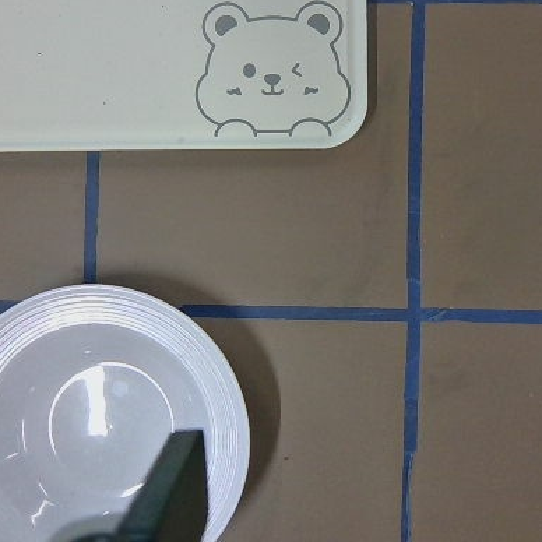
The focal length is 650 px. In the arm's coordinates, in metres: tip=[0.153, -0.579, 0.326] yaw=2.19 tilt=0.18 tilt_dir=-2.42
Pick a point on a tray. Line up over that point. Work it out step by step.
Tray: at (112, 10)
Spot straight below the gripper: (379, 314)
Error right in the image ~ -0.197 m
Error up in the image ~ 0.235 m
Image right, in the arm's axes = (cos(yaw), sin(yaw)) = (cos(2.19), sin(2.19)) = (-0.580, 0.814)
Image up, in the arm's axes = (-sin(yaw), cos(yaw)) = (-0.814, -0.580)
Move = error right * image right + error up * image up = -0.197 * (-0.580, 0.814) + 0.235 * (-0.814, -0.580) = (-0.077, -0.297) m
Target = tip + move = (0.153, -0.579) + (-0.077, -0.297) = (0.076, -0.876) m
Distance to move = sqrt((-0.077)**2 + (-0.297)**2) = 0.307 m
Lined up before the move (within 0.02 m)? 0.307 >= 0.02, so no
